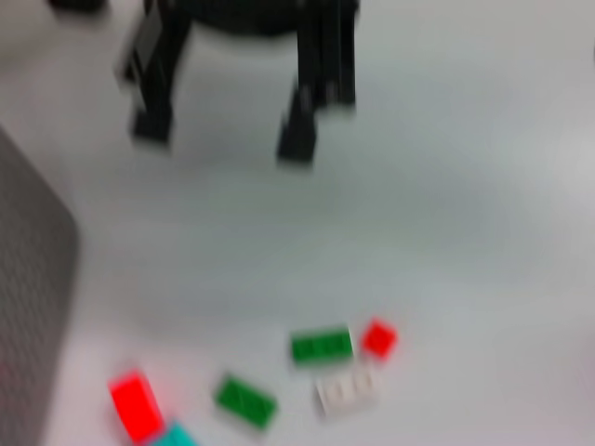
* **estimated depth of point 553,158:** 35.2 cm.
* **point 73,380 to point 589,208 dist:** 30.8 cm.
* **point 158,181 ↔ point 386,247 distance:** 14.9 cm.
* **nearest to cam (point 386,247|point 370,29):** Point 386,247.
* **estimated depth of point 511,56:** 38.8 cm.
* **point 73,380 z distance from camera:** 30.9 cm.
